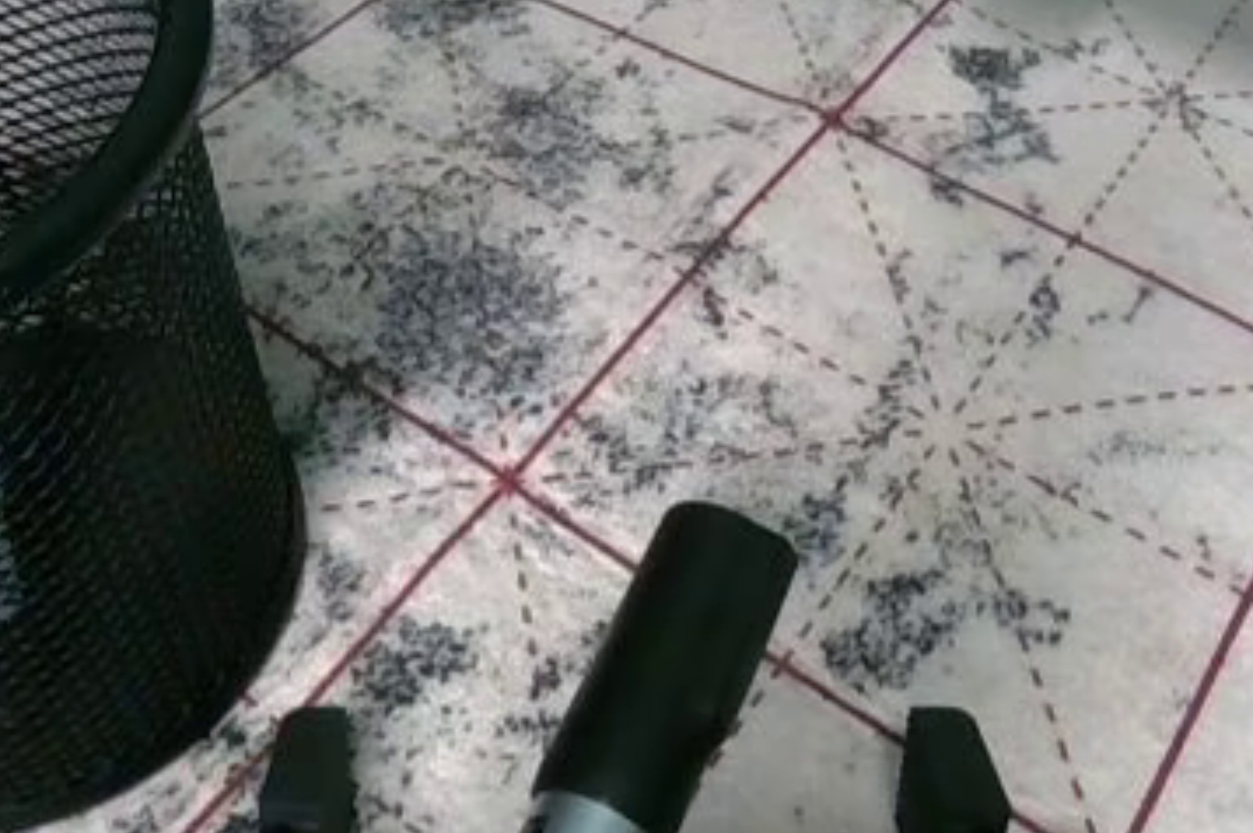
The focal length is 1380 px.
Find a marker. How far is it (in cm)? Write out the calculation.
Position in the image: (652, 715)
Edges: (545, 763), (677, 827)
Size in the image = √((677 − 545)² + (827 − 763)²) = 147 px
Real size ≈ 1.8 cm
Depth = focal length × real size / size in the image = 1380 × 1.8 / 147 = 16.9 cm
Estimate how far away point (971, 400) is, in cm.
22.2
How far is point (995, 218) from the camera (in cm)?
24.7
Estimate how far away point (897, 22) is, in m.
0.28
